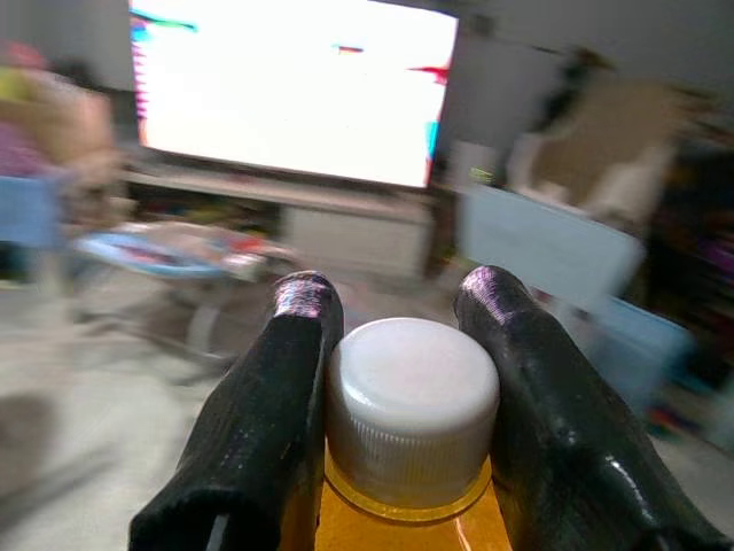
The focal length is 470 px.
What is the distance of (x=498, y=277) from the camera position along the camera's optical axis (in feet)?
0.298

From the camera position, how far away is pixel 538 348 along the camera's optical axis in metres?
0.068

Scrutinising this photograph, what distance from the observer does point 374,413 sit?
65 mm

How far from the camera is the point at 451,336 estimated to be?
79 millimetres

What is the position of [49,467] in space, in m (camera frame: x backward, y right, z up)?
(-0.985, -0.673, -0.417)

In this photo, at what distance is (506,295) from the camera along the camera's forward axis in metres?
0.083

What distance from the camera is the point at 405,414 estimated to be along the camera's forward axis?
0.211 ft

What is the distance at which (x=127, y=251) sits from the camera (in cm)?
122.5

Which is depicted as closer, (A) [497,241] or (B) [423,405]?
(B) [423,405]

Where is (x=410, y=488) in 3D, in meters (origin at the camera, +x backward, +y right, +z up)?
(-0.070, 0.006, -0.033)

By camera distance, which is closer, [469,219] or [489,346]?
[489,346]

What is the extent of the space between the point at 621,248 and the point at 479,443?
99.0 centimetres

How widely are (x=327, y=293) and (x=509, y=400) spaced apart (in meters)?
0.037

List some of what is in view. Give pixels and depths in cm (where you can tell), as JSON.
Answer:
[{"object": "orange bottle", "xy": [407, 460], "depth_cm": 6.6}, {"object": "bright screen", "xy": [291, 87]}]

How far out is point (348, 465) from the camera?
71 mm

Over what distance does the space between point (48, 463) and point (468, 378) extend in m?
1.220

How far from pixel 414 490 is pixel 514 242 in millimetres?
1042

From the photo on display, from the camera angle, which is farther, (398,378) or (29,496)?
(29,496)
